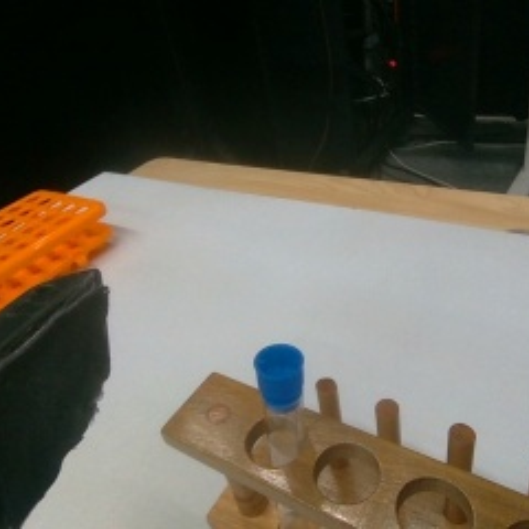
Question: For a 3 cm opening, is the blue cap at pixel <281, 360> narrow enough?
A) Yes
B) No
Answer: A

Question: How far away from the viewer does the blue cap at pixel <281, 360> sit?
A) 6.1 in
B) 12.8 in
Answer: A

